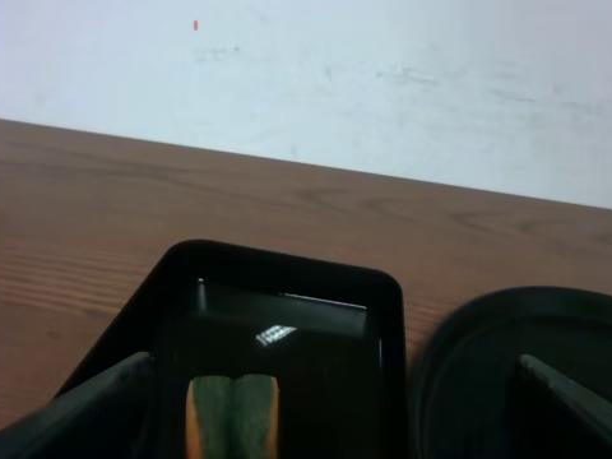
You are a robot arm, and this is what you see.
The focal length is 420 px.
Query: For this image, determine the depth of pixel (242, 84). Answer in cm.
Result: 54.1 centimetres
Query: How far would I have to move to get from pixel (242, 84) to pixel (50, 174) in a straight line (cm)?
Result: 25.1 centimetres
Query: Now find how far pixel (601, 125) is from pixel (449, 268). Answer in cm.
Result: 33.2 centimetres
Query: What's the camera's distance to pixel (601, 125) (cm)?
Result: 53.5 centimetres
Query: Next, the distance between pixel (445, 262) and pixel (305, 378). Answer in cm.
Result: 21.8 centimetres
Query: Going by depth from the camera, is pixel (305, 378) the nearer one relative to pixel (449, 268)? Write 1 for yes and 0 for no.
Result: 1
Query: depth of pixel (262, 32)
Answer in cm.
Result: 50.4 centimetres
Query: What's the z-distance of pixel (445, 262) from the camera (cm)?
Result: 43.2 centimetres
